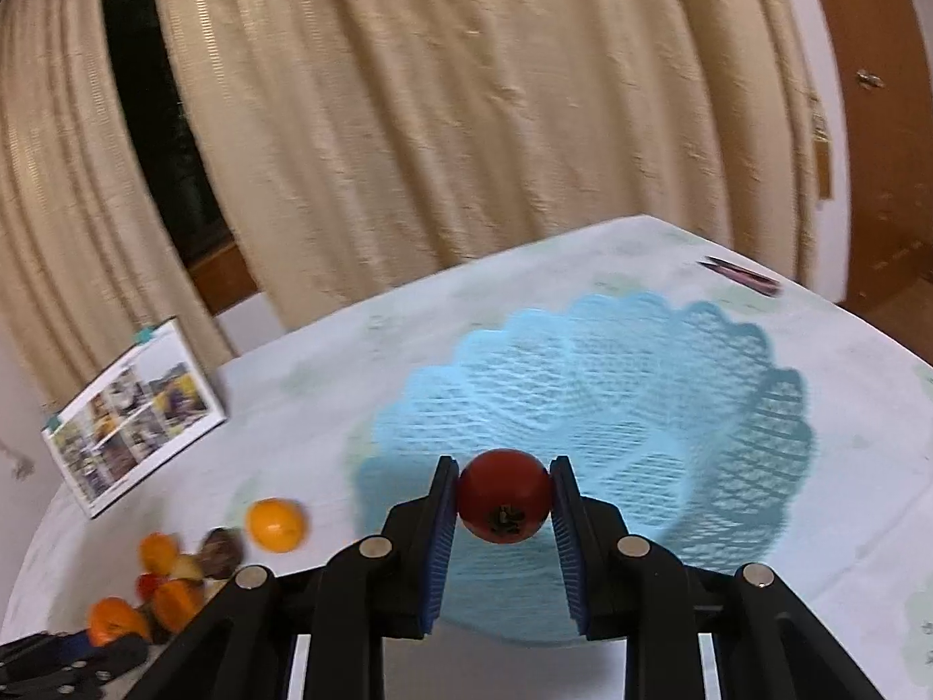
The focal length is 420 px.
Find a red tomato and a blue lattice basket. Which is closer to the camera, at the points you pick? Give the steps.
Red tomato: pixel (502, 491), depth ≈ 10.6 cm
Blue lattice basket: pixel (674, 415), depth ≈ 22.3 cm
Depths: 10.6 < 22.3
Closer: red tomato
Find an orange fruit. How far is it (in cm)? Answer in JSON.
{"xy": [274, 521], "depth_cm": 21.7}
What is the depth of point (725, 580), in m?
0.070
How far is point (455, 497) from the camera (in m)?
0.112
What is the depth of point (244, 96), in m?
0.494
